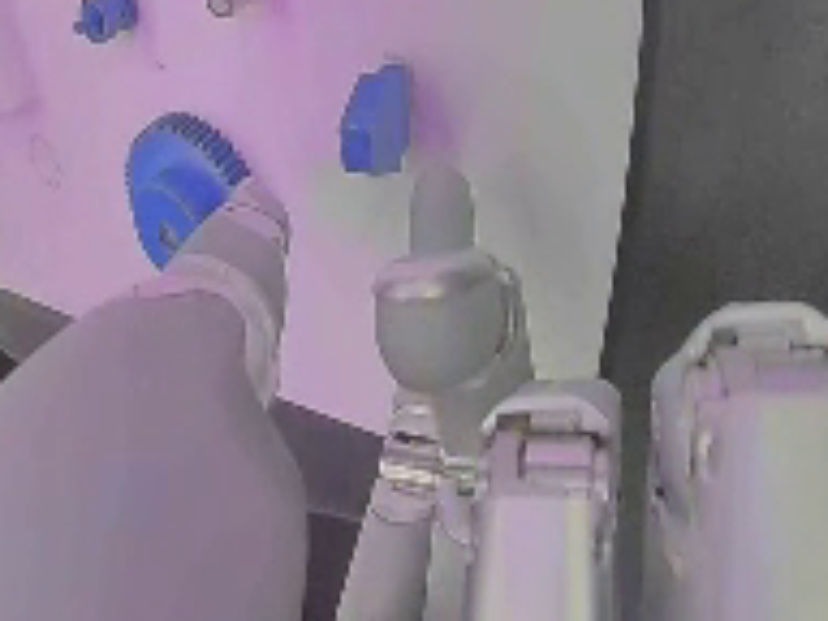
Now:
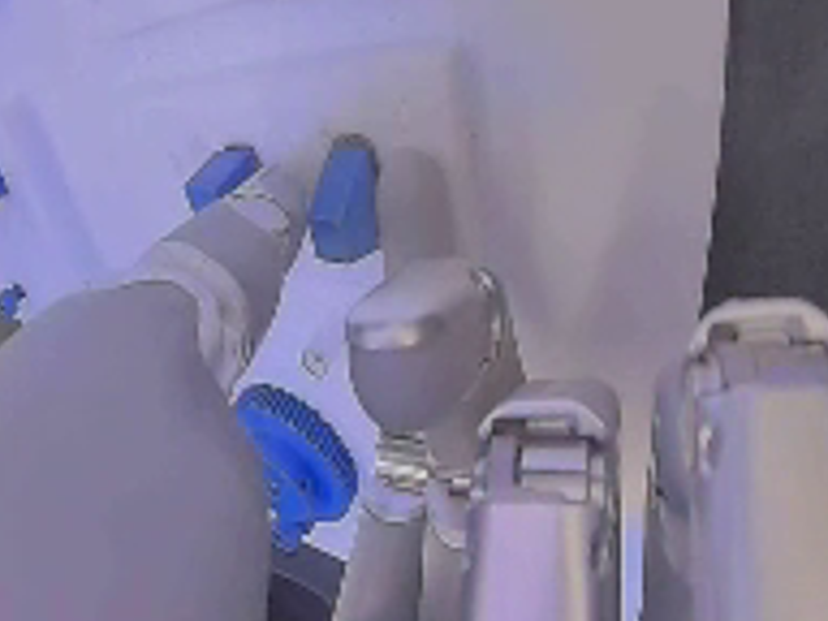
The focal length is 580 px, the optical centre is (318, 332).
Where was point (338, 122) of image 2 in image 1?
out of view
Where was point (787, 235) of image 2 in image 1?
out of view
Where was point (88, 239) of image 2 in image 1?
out of view
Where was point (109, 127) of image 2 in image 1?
out of view
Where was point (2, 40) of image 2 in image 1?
out of view
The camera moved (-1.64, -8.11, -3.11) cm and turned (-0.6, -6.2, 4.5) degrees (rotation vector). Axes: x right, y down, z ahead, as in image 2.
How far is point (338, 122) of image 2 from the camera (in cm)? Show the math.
In image 1: out of view, so can't triangulate
Depth by eye ~ 13.1 cm
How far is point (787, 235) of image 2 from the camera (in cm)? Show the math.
In image 1: out of view, so can't triangulate
Depth by eye ~ 9.7 cm
